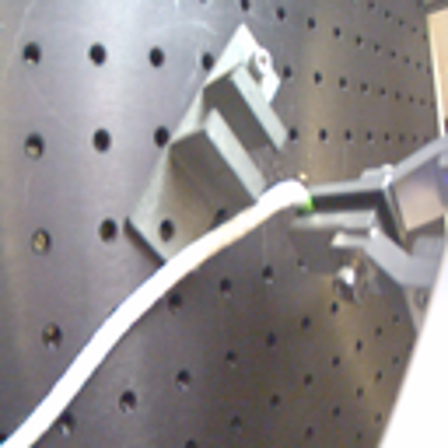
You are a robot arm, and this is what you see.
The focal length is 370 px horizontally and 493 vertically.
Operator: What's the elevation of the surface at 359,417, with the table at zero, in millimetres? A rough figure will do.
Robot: It's 0 mm up.
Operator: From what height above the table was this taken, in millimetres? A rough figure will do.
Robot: The camera is at 122 mm.
